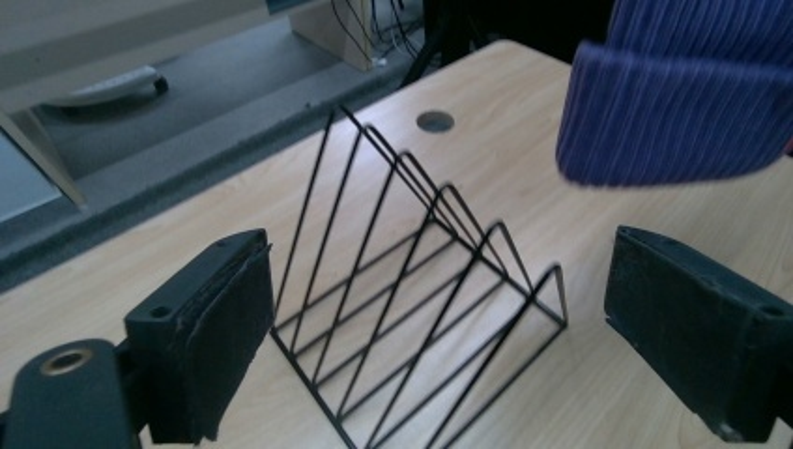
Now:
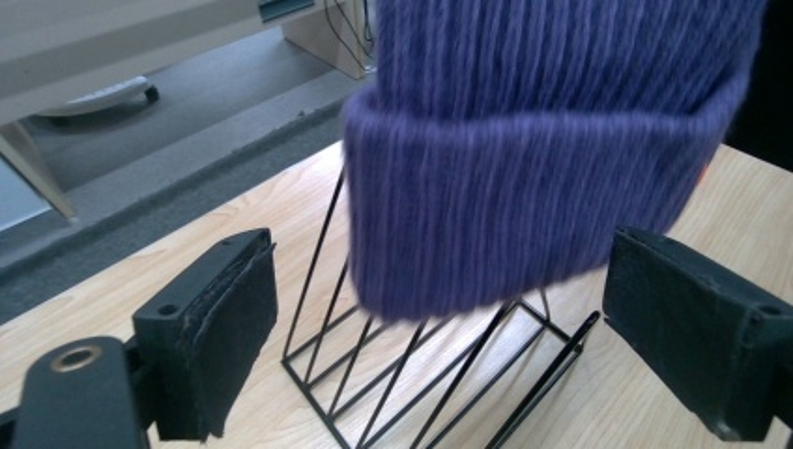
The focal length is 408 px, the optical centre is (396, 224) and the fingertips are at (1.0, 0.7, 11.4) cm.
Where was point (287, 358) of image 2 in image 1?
[274, 329]
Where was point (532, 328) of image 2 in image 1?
[516, 304]
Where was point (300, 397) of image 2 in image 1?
[286, 366]
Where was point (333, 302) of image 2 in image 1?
[311, 285]
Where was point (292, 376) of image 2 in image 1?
[280, 346]
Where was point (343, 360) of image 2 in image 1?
[326, 333]
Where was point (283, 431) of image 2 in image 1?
[268, 397]
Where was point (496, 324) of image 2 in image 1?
[480, 300]
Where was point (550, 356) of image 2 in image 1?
[534, 332]
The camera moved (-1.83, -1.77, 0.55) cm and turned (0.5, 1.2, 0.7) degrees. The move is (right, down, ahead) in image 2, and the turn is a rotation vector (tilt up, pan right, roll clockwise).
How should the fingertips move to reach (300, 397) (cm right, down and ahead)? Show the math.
Same point in image 1: (286, 366)
Lens distortion: small
Without the rotation = (286, 366) rotated by (-0.5, -1.2, -0.7) degrees = (278, 372)
Parallax in y = 372 - 397 = -25 px
Pixels from centre = 372 - 224 = 148 px
Depth = (focal length * move down - pixels from centre * move ahead) / parallax = (408 * (-1.77) - 148 * 0.55) / (-25) = (-722.16 - 81.4) / (-25) = -803.56 / (-25) = 32.1 cm
Right of the camera: about -7.7 cm
Down from the camera: about 13.7 cm
Offset = (right, down, depth) - fingertips = (-7.7, 13.7, 32.1) - (1.0, 0.7, 11.4) = (-8.7, 13.0, 20.7) cm
Between the fingers? no
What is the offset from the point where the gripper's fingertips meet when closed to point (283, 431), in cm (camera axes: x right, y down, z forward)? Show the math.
Same point in image 1: (268, 397)
Lens distortion: small
Without the rotation = (268, 397) rotated by (-0.5, -1.2, -0.7) degrees = (260, 404)
Parallax in y = 404 - 431 = -27 px
Pixels from centre = 404 - 224 = 180 px
Depth = (focal length * move down - pixels from centre * move ahead) / parallax = (408 * (-1.77) - 180 * 0.55) / (-27) = (-722.16 - 99) / (-27) = -821.16 / (-27) = 30.4 cm
Right of the camera: about -8.6 cm
Down from the camera: about 15.5 cm
Offset = (right, down, depth) - fingertips = (-8.6, 15.5, 30.4) - (1.0, 0.7, 11.4) = (-9.6, 14.8, 19.0) cm
Between the fingers? no
